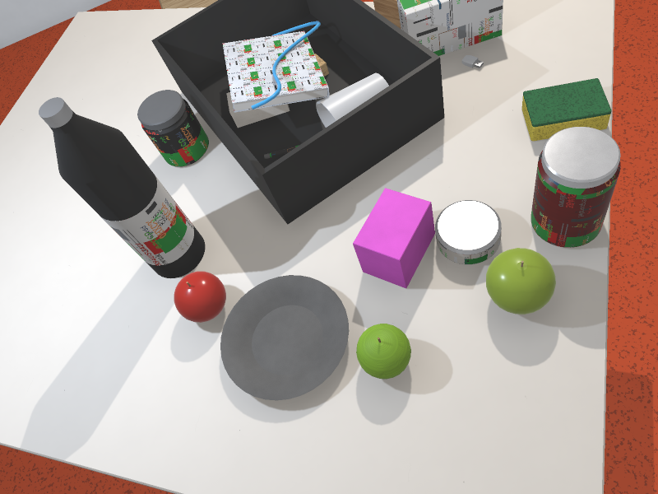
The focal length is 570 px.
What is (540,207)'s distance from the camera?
2.279 ft

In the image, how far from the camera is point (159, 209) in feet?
2.435

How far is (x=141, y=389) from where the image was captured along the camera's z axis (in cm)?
76.3

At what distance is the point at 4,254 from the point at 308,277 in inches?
21.55

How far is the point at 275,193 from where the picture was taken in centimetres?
79.1

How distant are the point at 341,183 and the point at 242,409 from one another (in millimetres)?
357

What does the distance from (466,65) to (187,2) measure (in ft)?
4.335

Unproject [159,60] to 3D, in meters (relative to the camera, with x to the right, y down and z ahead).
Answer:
(-0.341, -0.374, 1.138)

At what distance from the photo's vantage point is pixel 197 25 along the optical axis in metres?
0.991

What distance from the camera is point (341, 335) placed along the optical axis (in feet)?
2.361

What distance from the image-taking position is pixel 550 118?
799mm

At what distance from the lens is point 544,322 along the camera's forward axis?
0.688 meters

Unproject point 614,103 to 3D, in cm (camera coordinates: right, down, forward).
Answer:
(94.5, -47.5, 187.6)

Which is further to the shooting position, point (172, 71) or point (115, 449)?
point (172, 71)

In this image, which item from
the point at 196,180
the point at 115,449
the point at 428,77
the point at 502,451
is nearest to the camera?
the point at 502,451

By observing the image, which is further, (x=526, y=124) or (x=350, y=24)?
(x=350, y=24)

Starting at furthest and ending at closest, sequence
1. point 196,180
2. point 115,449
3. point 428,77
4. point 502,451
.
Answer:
1. point 196,180
2. point 428,77
3. point 115,449
4. point 502,451

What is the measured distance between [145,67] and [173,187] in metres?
0.338

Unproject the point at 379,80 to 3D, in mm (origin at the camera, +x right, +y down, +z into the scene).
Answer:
(78, -256, 871)

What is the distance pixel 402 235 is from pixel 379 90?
278mm

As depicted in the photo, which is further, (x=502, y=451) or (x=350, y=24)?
(x=350, y=24)

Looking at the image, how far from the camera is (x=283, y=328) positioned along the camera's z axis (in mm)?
759

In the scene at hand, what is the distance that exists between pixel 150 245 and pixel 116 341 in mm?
155
